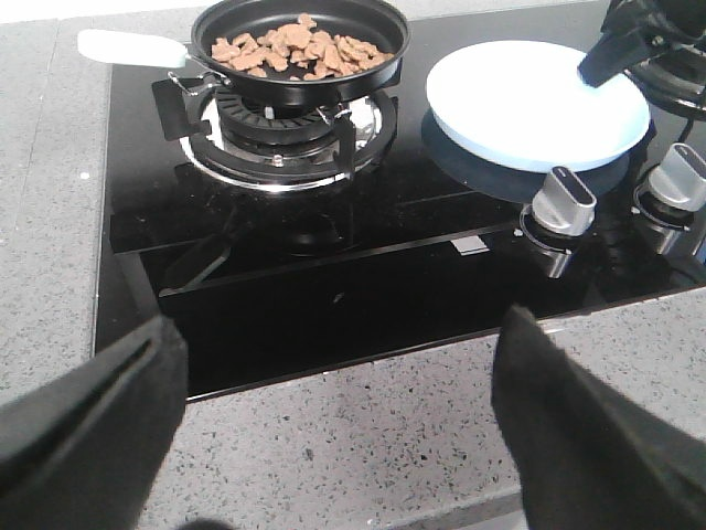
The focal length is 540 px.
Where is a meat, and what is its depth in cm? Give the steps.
Position in the image: (299, 46)
Edges: (211, 46), (377, 46)
Size in the image = 377 - 211 = 166 px
Actual size ≈ 13.2 cm
Distance = focal length * actual size / size in the image = 540 * 13.2 / 166 = 42.9 cm
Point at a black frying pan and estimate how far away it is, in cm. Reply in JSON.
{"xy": [237, 27], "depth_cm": 45.3}
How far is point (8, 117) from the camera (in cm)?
48.2
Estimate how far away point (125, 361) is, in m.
0.084
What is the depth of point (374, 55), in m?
0.423
